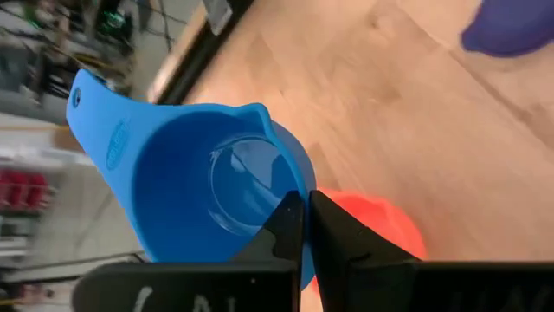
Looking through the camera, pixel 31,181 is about 4.65 meters away.
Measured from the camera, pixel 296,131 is 0.32 meters away.
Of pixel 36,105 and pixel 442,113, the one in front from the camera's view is pixel 442,113.
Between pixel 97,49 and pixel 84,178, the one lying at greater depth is pixel 84,178.
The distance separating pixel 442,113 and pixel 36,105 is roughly 5.14 meters.
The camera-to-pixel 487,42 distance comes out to 0.19 meters.
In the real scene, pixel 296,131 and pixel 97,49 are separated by 4.86 meters, point to point.
